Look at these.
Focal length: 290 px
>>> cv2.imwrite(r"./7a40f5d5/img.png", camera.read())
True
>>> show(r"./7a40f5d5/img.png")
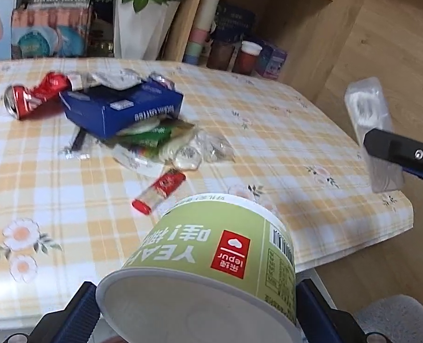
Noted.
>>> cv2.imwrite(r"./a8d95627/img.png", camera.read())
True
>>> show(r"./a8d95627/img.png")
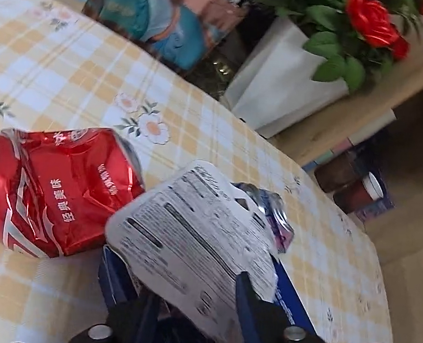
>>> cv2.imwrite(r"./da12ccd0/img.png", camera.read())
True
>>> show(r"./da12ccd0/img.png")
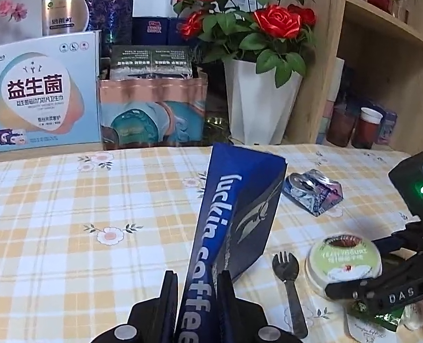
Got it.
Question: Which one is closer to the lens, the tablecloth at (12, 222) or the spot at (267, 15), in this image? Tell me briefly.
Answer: Closer: the tablecloth at (12, 222)

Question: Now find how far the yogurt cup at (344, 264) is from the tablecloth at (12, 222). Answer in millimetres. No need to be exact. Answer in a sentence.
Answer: My estimate is 392 millimeters.

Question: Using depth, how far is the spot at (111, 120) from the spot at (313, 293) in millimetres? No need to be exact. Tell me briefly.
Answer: roughly 428 millimeters

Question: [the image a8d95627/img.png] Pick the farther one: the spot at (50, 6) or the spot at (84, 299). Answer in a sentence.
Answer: That would be the spot at (50, 6).

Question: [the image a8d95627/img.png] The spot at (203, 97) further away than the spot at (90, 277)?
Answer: yes

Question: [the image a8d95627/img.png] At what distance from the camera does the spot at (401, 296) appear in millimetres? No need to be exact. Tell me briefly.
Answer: 636 millimeters or so.

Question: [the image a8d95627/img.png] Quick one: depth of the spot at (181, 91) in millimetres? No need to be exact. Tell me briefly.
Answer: Estimated at 365 millimeters.

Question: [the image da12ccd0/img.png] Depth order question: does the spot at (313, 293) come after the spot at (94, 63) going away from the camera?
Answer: no

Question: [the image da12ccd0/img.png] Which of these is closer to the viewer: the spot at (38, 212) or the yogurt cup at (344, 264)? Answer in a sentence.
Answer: The yogurt cup at (344, 264) is in front.

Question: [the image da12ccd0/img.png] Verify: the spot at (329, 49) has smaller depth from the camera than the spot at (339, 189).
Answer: no

